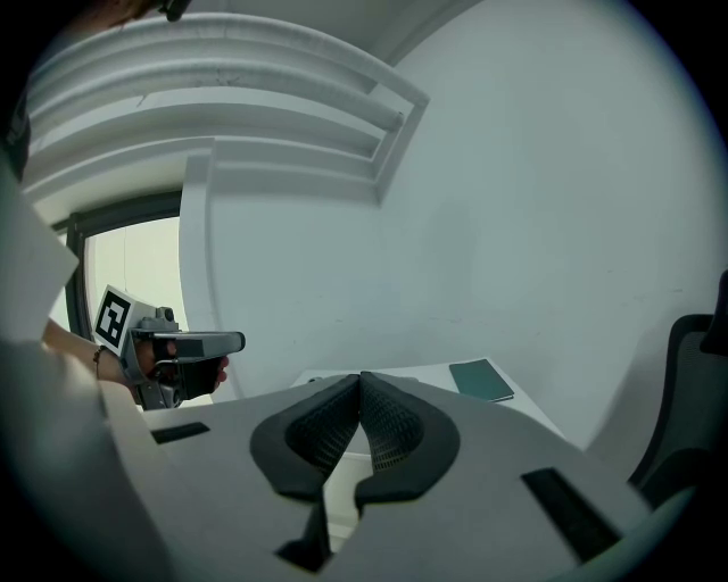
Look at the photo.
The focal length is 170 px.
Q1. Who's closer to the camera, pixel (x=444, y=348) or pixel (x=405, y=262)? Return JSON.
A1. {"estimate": "pixel (x=444, y=348)"}

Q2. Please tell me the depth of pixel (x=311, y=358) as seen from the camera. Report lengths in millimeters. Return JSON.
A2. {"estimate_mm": 762}

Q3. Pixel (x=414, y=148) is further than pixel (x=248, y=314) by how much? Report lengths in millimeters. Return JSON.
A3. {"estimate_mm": 113}

